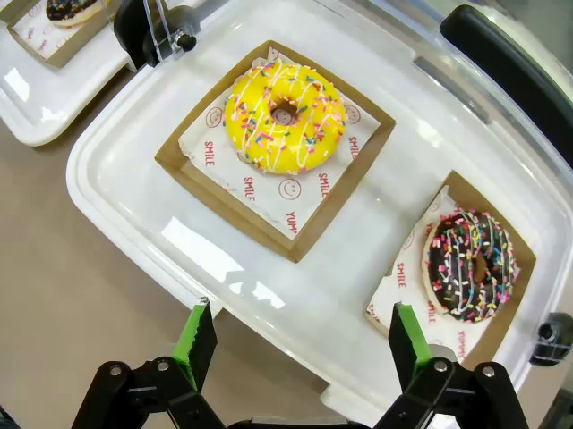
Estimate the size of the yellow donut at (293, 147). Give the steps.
Actual span ≈ 9.0 cm
Edge pixels: (232, 91), (337, 144)
Span in pixels = √((337 - 232)² + (144 - 91)²) = 118 px
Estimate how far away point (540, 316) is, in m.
0.243
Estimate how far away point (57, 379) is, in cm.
21.4
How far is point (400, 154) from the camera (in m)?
0.272
